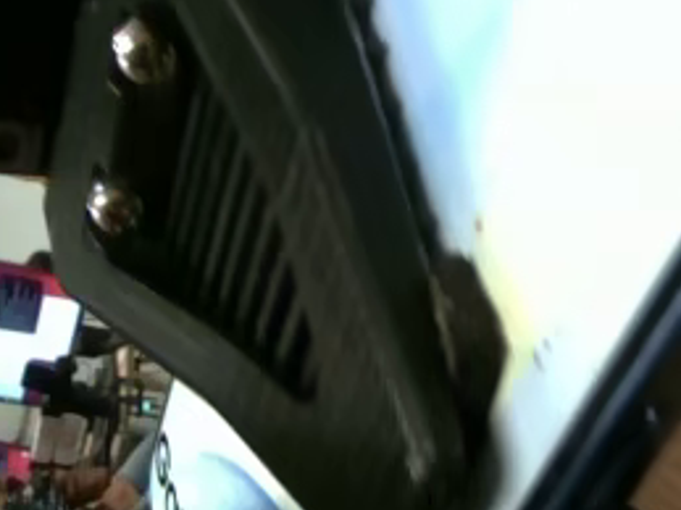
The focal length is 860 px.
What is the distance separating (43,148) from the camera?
0.125 meters

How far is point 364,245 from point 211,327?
0.027m

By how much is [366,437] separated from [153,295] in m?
0.037

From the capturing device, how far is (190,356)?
94mm

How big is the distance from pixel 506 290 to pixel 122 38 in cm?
5.4

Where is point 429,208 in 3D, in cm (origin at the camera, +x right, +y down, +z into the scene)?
(0.8, -0.4, 7.4)

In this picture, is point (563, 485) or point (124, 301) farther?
point (124, 301)

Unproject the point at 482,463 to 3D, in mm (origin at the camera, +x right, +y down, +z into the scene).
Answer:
(11, 16, 67)

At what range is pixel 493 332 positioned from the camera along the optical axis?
0.066 metres

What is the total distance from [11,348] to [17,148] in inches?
110.54

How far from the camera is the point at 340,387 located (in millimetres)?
73

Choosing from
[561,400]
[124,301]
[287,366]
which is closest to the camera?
[561,400]

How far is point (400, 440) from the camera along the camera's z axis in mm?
67

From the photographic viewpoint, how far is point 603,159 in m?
0.056

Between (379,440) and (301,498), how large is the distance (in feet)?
0.051

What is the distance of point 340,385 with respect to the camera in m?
0.073

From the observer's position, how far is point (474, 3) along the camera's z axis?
0.069 meters

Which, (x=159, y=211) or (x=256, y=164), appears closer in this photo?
(x=256, y=164)

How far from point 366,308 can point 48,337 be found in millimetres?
2864

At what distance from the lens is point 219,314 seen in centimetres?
9.2

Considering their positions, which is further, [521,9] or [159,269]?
[159,269]

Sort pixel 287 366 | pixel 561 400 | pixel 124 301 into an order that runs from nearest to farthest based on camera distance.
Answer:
pixel 561 400 → pixel 287 366 → pixel 124 301

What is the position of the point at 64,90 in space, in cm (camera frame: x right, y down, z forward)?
(-3.7, -2.2, 11.4)
